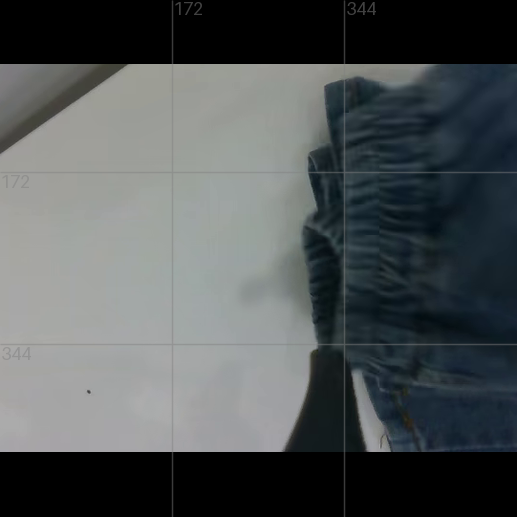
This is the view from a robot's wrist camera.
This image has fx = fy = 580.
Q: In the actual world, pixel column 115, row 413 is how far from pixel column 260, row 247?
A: 128 millimetres
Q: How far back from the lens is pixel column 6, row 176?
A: 358 millimetres
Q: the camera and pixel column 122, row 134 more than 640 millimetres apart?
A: no
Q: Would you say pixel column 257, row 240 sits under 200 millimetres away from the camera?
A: no
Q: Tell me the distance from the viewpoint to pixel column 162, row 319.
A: 331 millimetres
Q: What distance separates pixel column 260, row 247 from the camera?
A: 316 millimetres
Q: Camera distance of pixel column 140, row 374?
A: 335 millimetres
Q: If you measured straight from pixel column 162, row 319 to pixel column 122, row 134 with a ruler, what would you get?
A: 109 millimetres
